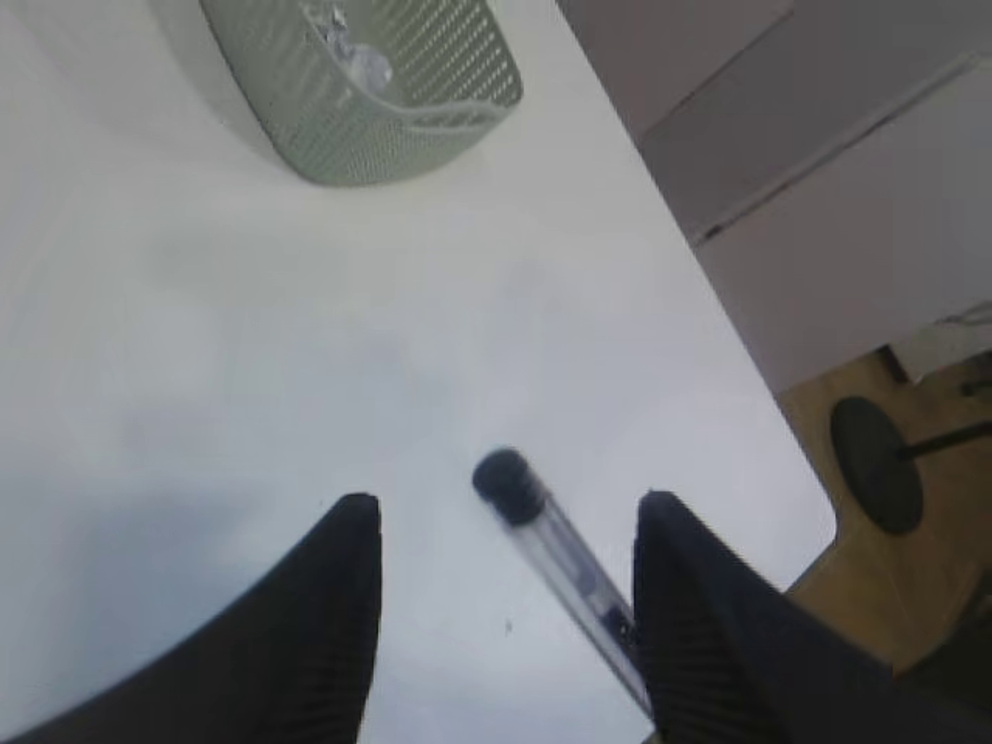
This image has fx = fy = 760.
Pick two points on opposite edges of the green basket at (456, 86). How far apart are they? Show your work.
Physical size ≈ 17.0 cm
Edge pixels: (245, 93), (521, 93)
Size in pixels = 521 − 245 = 276 px
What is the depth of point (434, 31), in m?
0.534
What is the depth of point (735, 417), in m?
0.647
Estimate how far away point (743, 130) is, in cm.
171.9
